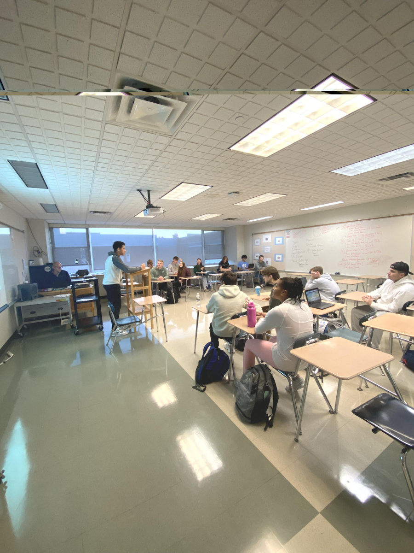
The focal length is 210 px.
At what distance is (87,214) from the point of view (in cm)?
585

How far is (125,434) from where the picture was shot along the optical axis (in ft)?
6.11

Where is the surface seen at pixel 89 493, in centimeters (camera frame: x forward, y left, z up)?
(140, 79, -146)

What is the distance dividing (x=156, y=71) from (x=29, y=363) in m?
4.00

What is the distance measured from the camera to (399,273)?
10.5ft

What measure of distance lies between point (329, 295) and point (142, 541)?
13.3 feet

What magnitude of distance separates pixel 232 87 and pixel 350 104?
110 cm

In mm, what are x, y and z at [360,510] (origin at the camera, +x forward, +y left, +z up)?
(1265, -933, -1416)

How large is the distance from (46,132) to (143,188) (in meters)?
1.91

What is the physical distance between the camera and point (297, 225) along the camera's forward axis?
7809 mm

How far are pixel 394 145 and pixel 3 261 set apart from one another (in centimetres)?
609

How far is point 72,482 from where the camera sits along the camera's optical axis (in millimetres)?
1479

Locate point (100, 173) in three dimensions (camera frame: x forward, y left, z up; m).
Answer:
(2.99, 1.53, 1.47)

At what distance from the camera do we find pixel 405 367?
2.75 metres

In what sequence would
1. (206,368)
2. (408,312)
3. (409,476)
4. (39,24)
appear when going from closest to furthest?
(39,24), (409,476), (206,368), (408,312)

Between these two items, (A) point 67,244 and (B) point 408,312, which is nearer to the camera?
(B) point 408,312

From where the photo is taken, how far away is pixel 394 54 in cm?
115

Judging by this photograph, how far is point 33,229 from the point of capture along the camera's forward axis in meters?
6.23

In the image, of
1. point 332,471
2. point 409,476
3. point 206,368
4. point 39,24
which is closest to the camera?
point 39,24

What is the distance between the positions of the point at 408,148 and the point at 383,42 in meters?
2.30

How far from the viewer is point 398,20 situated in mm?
976

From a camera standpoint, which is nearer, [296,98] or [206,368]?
[296,98]

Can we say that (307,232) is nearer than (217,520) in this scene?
No
